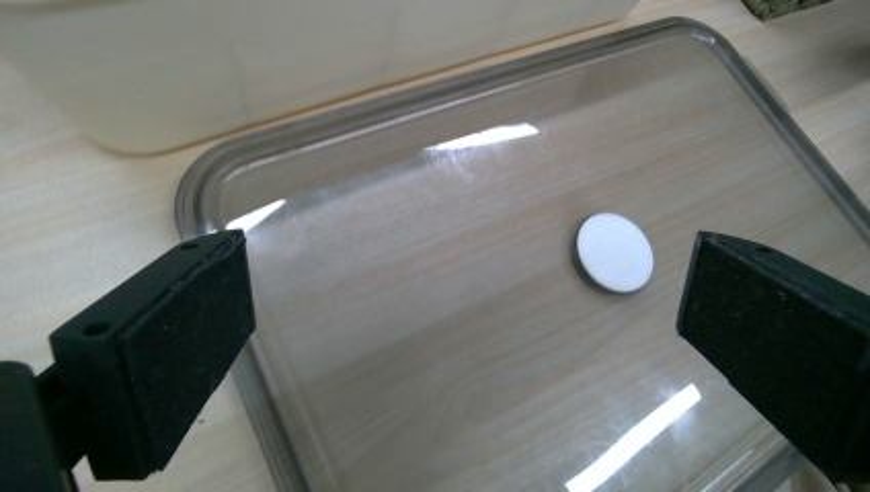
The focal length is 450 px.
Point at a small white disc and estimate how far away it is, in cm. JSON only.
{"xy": [614, 251], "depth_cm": 18.8}
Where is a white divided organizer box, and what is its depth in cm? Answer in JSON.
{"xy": [165, 72], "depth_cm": 13.1}
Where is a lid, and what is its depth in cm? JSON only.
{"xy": [448, 372], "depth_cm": 16.2}
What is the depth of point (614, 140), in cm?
21.6
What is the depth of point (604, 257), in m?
0.19
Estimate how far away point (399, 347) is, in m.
0.16
